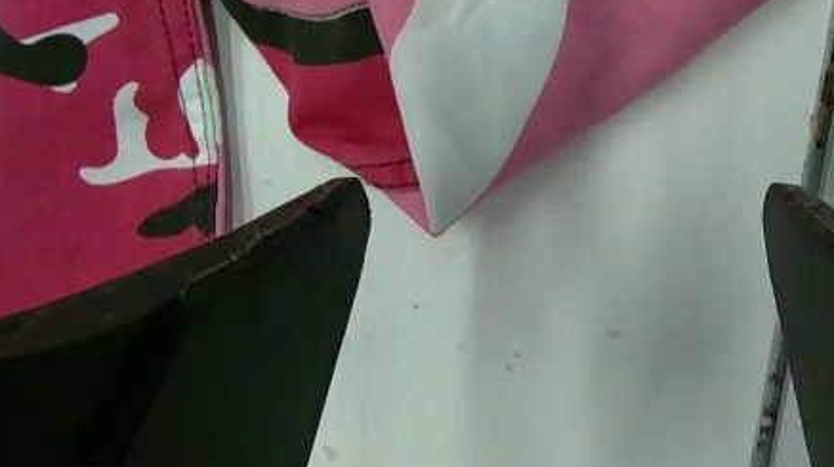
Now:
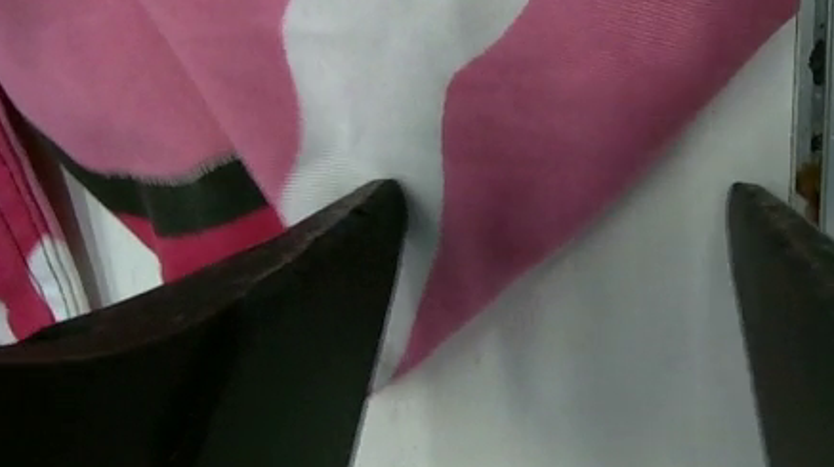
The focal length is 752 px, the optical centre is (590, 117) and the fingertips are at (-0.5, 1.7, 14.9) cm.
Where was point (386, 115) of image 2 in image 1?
out of view
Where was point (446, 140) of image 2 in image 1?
[572, 2]
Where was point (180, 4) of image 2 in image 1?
out of view
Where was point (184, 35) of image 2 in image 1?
out of view
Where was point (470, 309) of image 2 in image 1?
[548, 150]
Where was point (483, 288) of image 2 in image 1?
[562, 133]
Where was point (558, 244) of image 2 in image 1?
[630, 103]
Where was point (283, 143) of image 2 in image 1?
[405, 1]
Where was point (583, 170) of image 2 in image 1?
[668, 40]
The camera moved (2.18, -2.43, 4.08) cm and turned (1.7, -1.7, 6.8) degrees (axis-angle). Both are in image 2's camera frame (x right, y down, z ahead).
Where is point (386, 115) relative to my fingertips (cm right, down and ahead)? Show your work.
In image 1: out of view, so can't triangulate
Depth by eye: about 14.7 cm
Right of the camera = (x - centre x) * depth / focal length = (386 - 590) * 14.7 / 752 = -4.0 cm
Down from the camera = (y - centre y) * depth / focal length = (115 - 117) * 14.7 / 752 = 0.0 cm
From the fingertips = (right, down, depth) - fingertips = (-4.0, 0.0, 14.7) - (-0.5, 1.7, 14.9) = (-3.5, -1.7, -0.2) cm
Is that point where the fingertips would close? maybe
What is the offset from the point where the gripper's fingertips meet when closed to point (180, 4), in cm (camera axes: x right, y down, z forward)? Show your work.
In image 1: out of view, so can't triangulate
Depth by eye: about 14.9 cm
Right of the camera = (x - centre x) * depth / focal length = (180 - 590) * 14.9 / 752 = -8.1 cm
Down from the camera = (y - centre y) * depth / focal length = (4 - 117) * 14.9 / 752 = -2.2 cm
From the fingertips = (right, down, depth) - fingertips = (-8.1, -2.2, 14.9) - (-0.5, 1.7, 14.9) = (-7.6, -3.9, 0.0) cm
Is that point where the fingertips would close? no
